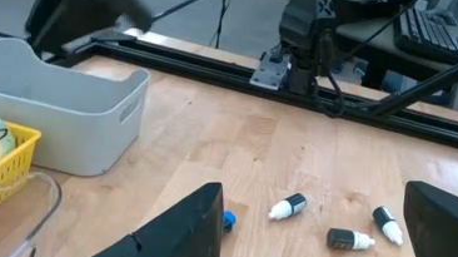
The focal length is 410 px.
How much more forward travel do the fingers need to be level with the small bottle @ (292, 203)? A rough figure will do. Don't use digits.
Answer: two hundred ninety-three millimetres
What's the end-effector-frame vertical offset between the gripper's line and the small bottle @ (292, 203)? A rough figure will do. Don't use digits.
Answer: one hundred seventy-eight millimetres down
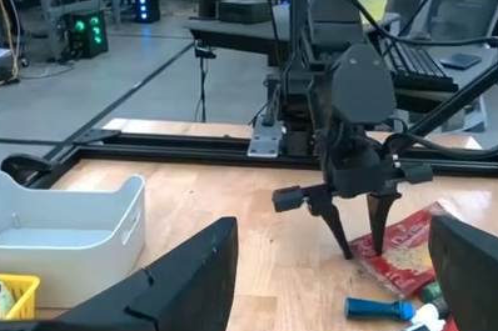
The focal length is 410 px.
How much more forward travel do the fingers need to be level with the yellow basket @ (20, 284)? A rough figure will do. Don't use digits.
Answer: one hundred ninety-six millimetres
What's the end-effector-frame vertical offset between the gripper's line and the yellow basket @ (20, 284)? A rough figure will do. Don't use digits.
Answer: one hundred sixty-eight millimetres down
